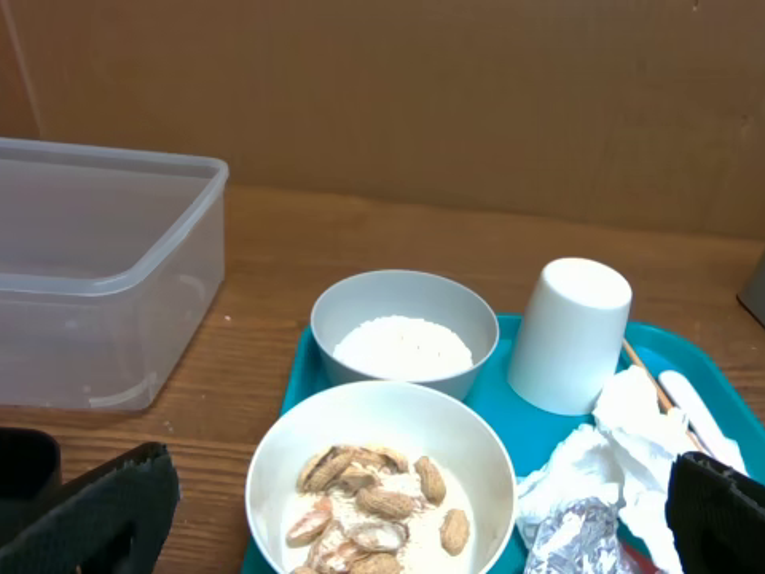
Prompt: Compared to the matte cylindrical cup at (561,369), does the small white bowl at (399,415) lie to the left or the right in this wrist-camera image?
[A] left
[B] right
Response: A

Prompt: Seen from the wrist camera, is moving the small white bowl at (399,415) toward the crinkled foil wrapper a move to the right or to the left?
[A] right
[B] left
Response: A

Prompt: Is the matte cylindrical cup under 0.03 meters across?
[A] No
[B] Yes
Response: A

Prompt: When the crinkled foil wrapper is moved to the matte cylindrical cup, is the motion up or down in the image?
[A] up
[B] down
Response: A

